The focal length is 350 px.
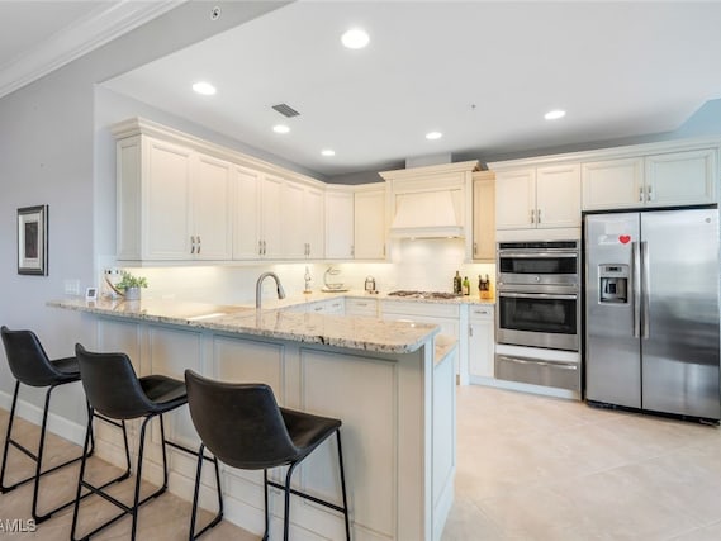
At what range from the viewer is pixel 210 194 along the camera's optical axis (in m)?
3.19

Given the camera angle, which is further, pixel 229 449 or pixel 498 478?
pixel 498 478

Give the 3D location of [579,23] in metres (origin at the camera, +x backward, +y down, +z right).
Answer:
(-1.98, -1.37, 1.21)

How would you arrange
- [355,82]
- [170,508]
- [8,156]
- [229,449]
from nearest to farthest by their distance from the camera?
[229,449], [170,508], [355,82], [8,156]

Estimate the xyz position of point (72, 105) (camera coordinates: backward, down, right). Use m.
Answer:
(-2.71, -1.28, -2.24)

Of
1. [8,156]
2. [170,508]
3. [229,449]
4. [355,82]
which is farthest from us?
[8,156]

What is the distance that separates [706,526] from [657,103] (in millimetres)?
3058

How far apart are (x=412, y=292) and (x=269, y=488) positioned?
3.36m

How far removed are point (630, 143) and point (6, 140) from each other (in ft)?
20.2

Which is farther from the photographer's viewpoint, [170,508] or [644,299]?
[644,299]

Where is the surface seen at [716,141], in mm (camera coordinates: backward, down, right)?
(-3096, -1115, 3064)

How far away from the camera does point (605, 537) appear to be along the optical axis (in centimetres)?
183

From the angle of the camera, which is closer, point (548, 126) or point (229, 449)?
point (229, 449)

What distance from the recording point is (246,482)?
1.88 m

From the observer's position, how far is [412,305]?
4234 millimetres

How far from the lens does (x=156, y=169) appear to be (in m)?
2.71

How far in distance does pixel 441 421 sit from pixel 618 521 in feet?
3.85

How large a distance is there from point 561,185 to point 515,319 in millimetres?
1464

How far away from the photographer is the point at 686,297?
3.13m

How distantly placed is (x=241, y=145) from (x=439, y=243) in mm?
2744

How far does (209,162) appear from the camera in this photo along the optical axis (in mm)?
3176

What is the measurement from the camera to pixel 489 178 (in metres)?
4.18

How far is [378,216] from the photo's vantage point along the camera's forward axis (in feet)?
16.0
